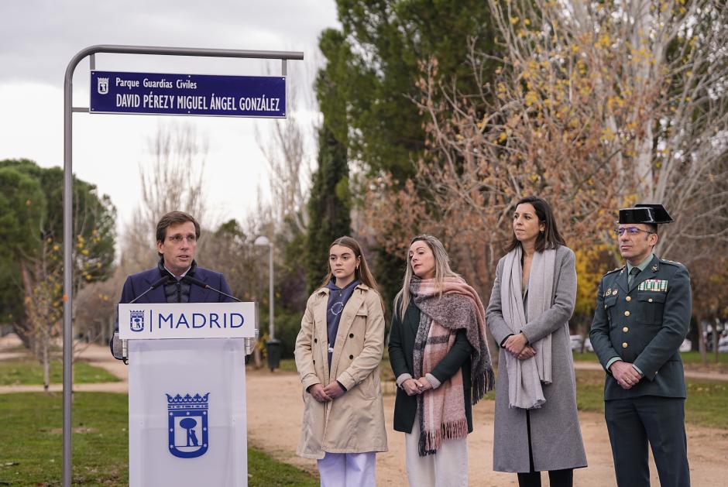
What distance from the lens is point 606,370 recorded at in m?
5.84

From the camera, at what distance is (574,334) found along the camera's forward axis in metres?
67.2

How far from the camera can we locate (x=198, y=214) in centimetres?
3719

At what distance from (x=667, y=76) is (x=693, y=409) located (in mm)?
6863

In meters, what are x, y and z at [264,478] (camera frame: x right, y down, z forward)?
(-0.97, 2.30, 9.40)

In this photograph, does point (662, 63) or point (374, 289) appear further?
point (662, 63)

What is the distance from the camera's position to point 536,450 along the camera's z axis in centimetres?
600

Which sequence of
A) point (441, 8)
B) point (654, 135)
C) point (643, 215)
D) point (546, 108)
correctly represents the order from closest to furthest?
point (643, 215)
point (546, 108)
point (654, 135)
point (441, 8)

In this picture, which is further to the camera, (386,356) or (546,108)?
(386,356)

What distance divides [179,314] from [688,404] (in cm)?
1467

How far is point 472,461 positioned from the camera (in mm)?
10289

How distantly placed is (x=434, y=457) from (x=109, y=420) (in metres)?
10.7

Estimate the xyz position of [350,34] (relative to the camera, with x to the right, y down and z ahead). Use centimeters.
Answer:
(-42, -654, 3000)

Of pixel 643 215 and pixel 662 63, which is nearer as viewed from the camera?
pixel 643 215

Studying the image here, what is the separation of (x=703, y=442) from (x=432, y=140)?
16217mm

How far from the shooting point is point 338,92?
98.9ft

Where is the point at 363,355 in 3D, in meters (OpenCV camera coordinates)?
(0.00, 0.73, 6.25)

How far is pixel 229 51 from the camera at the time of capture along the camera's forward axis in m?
6.78

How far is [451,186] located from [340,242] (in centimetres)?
1207

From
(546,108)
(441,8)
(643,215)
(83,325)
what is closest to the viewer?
(643,215)

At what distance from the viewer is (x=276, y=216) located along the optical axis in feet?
153

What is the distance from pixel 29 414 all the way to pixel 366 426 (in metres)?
12.0

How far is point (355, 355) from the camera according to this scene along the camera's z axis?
630 centimetres
